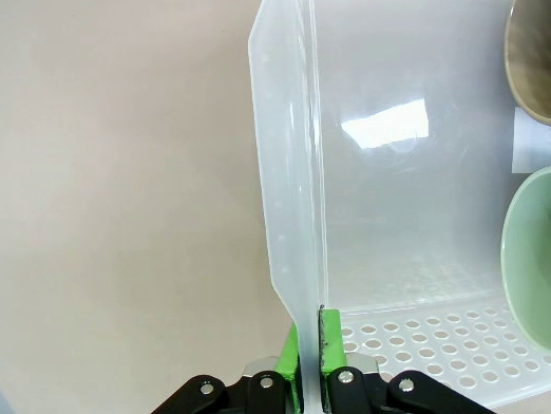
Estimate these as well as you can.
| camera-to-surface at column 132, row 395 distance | 29.9 cm |
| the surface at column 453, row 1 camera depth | 16.3 cm |
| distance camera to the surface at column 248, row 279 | 23.9 cm |
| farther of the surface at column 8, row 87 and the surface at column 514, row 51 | the surface at column 8, row 87 |
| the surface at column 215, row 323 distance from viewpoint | 25.5 cm |
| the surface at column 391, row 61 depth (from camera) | 17.2 cm |
